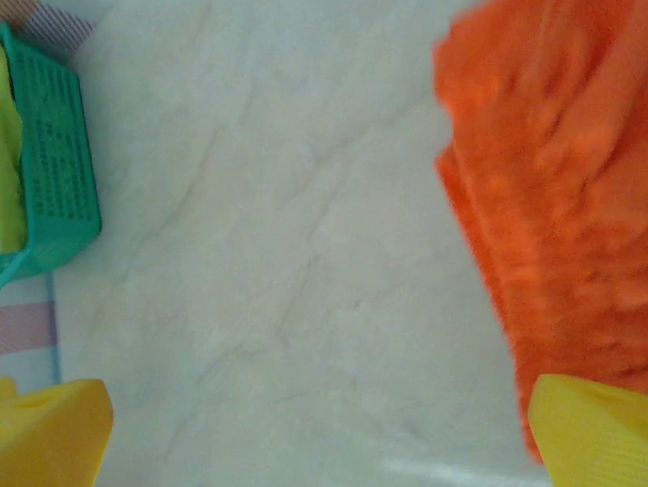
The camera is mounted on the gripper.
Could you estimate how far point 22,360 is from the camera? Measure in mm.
Approximately 758 mm.

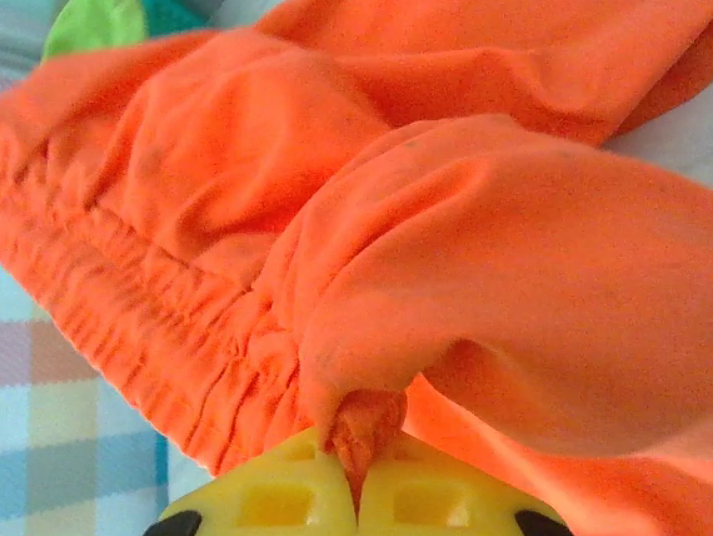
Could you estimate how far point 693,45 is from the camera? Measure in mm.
Approximately 222 mm.

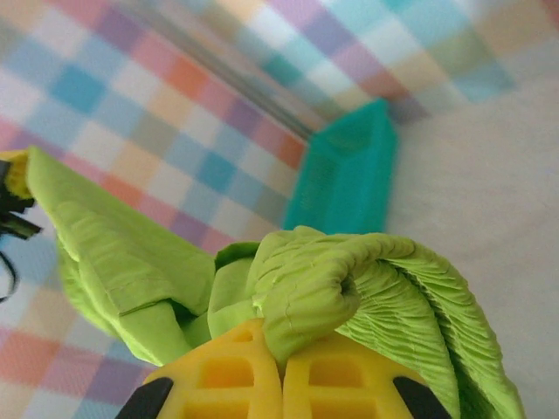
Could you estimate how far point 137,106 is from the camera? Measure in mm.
Approximately 784 mm.

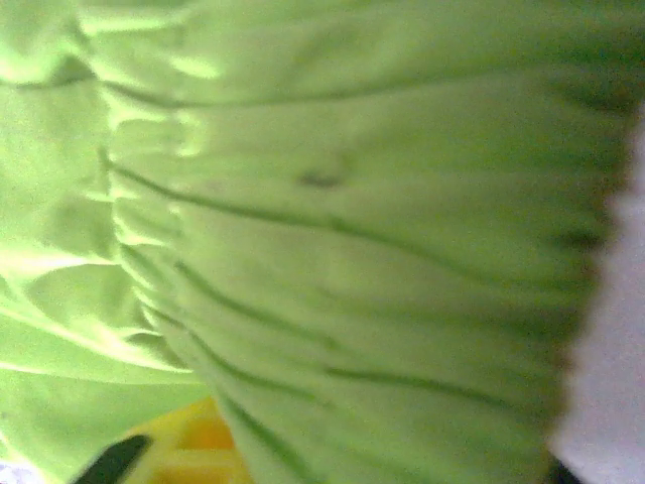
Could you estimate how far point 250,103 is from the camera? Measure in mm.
Approximately 83 mm.

